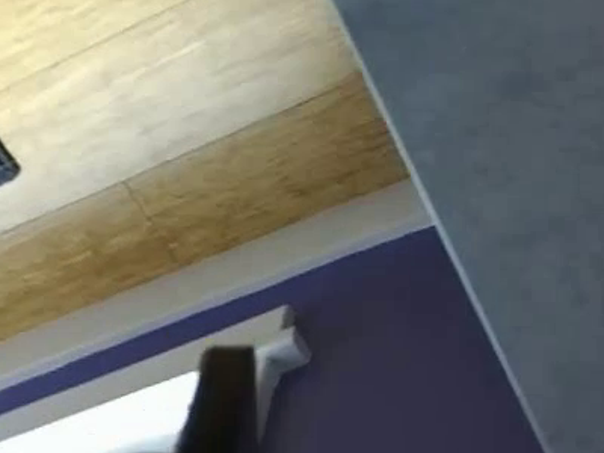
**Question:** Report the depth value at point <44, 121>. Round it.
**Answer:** 1.15 meters

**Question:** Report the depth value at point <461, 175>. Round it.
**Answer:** 0.25 meters

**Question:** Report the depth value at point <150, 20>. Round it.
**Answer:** 1.08 meters

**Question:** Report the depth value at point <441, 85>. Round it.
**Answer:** 0.24 meters

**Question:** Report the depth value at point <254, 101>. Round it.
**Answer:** 1.11 meters

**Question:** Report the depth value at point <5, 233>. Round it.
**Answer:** 1.23 meters

